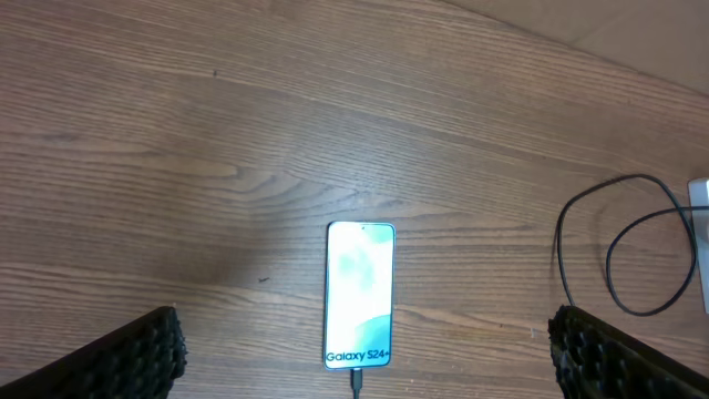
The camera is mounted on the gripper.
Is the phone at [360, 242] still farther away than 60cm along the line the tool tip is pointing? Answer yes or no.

No.

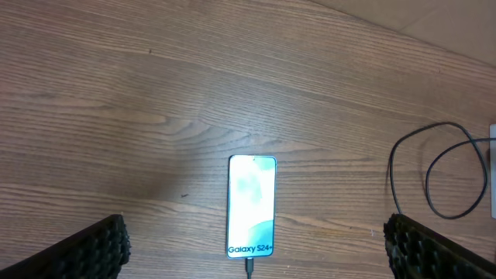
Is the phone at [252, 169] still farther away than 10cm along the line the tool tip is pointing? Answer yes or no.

Yes.

